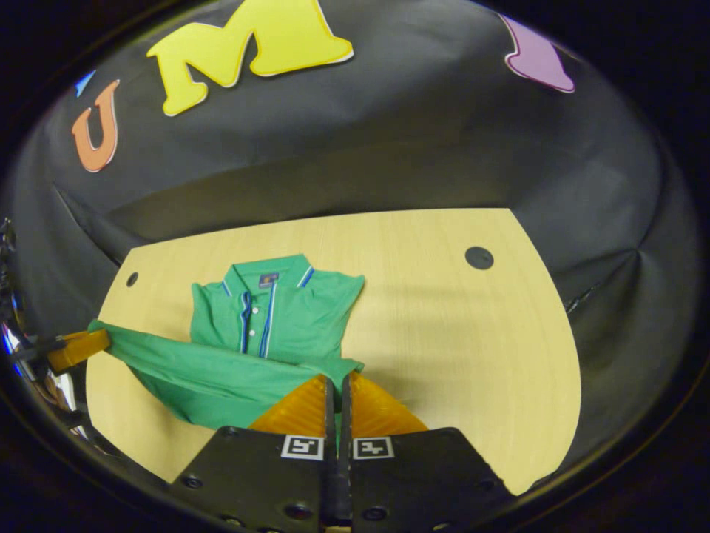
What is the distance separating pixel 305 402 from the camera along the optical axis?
0.313 feet

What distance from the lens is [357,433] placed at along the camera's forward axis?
7.3cm

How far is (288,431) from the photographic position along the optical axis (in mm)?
71

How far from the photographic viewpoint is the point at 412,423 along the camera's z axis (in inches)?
3.12
